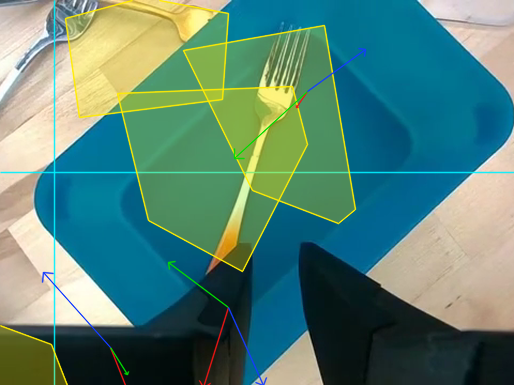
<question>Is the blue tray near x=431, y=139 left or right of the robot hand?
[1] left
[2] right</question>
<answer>2</answer>
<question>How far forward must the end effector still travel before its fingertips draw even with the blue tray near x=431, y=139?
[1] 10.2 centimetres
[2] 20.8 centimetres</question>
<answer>1</answer>
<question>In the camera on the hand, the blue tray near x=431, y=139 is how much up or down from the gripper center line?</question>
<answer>1.8 centimetres up</answer>
